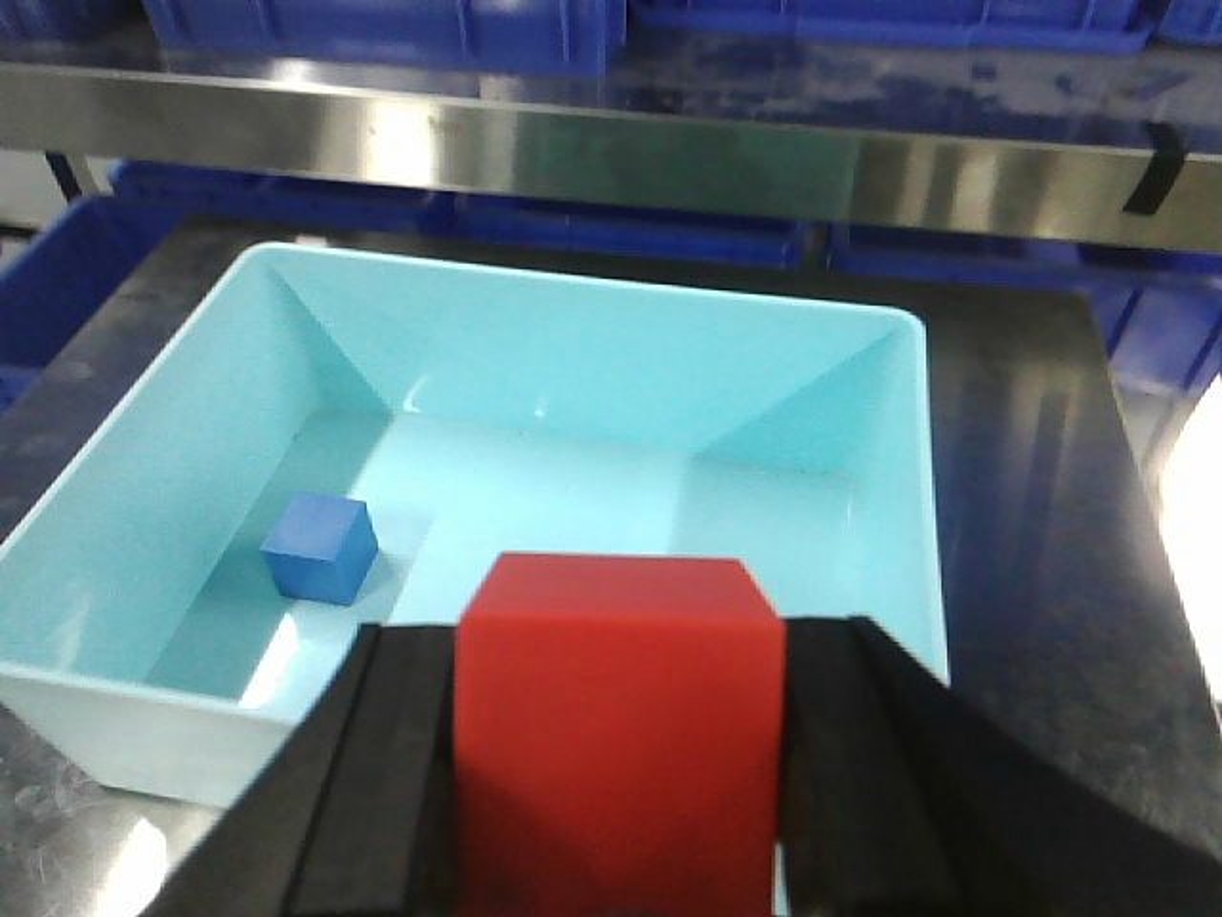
- From the camera, how far is the small blue cube?
A) 24.5 inches
B) 15.9 inches
- B
- From the camera, how far is the light cyan rectangular plastic bin?
A) 7.9 inches
B) 12.0 inches
C) 18.2 inches
D) 27.6 inches
- C
- From the camera, how far is the dark glossy steel tabletop?
A) 37.3 inches
B) 17.4 inches
- B
- check: width of the small blue cube < 1 inch?
A) No
B) Yes
- A
- Kindly provide the distance between the dark glossy steel tabletop and the light cyan rectangular plastic bin.
A) 1.4 inches
B) 10.0 inches
C) 2.7 inches
D) 5.2 inches
- B
